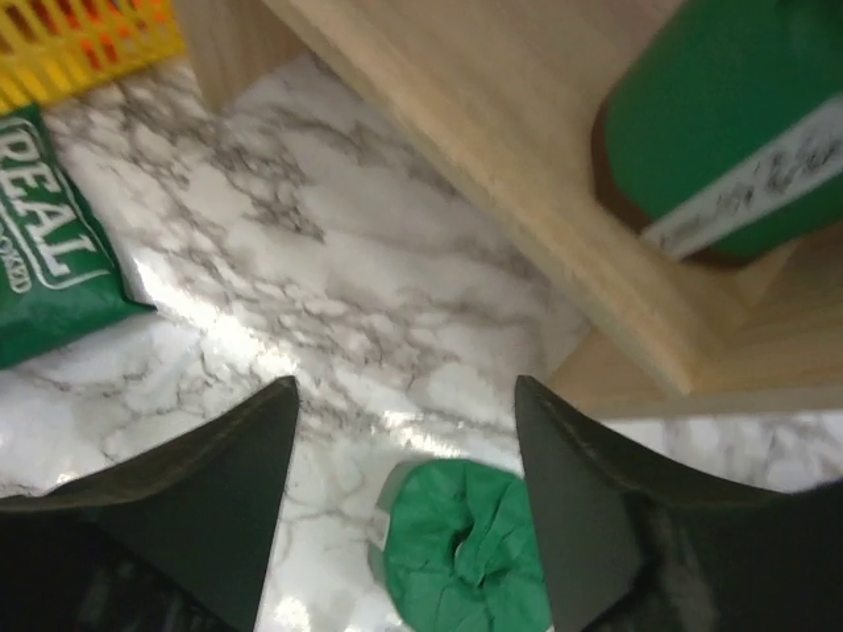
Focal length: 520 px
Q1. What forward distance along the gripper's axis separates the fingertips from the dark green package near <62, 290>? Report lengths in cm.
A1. Roughly 16.4 cm.

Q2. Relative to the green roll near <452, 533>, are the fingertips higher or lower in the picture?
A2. Higher.

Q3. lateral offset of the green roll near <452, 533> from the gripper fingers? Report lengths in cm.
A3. Right by 2.2 cm.

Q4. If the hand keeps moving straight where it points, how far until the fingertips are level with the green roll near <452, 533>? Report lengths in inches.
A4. Roughly 0.6 in.

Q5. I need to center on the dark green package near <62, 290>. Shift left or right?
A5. Left.

